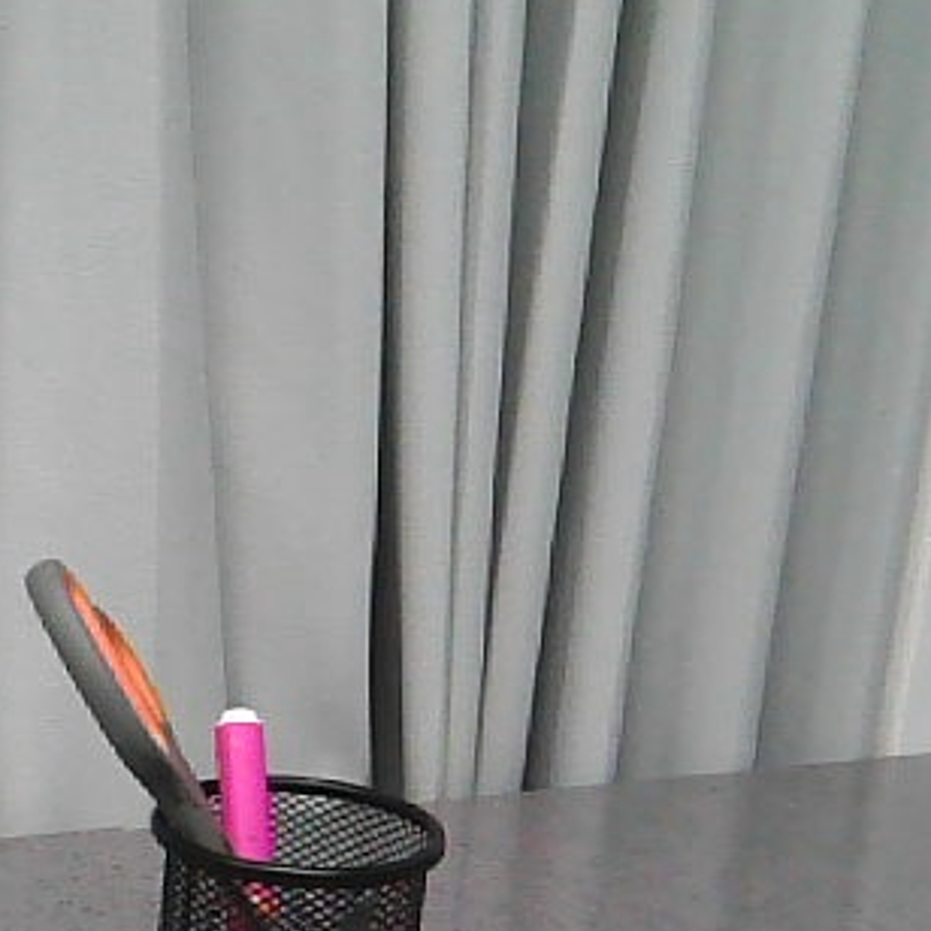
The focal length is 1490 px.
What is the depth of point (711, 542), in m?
0.899
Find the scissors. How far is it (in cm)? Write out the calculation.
Location: (101, 657)
Edge pixels: (43, 564), (215, 851)
Size in pixels = √((215 − 43)² + (851 − 564)²) = 335 px
Physical size ≈ 9.9 cm
Distance from the camera = focal length × physical size ÷ size in pixels = 1490 × 9.9 ÷ 335 = 44.0 cm
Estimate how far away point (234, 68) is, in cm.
70.6
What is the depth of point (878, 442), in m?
0.947
